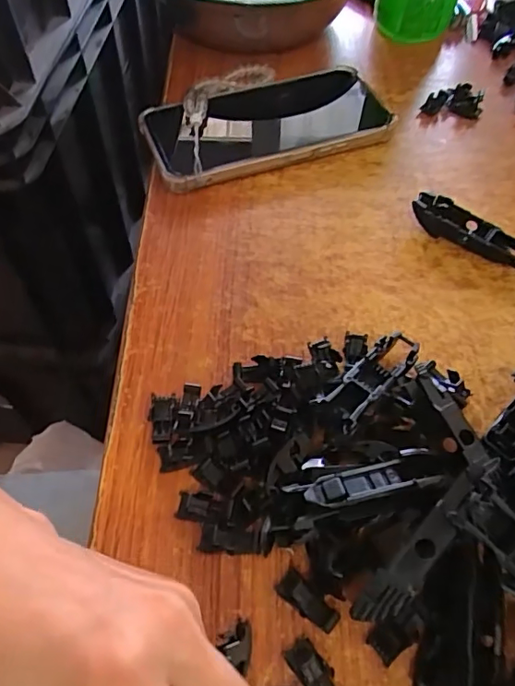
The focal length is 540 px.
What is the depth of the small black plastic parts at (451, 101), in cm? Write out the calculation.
Edge pixels: (420, 106), (482, 111)
Actual size ≈ 4.6 cm
Size in pixels = √((482 − 420)² + (111 − 106)²) = 62 px
Depth = focal length × actual size ÷ size in pixels = 540 × 4.6 ÷ 62 = 40.1 cm
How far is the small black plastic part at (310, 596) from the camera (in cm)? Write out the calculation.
Edge pixels: (281, 576), (334, 628)
Actual size ≈ 2.9 cm
Size in pixels = √((334 − 281)² + (628 − 576)²) = 74 px
Depth = focal length × actual size ÷ size in pixels = 540 × 2.9 ÷ 74 = 21.2 cm
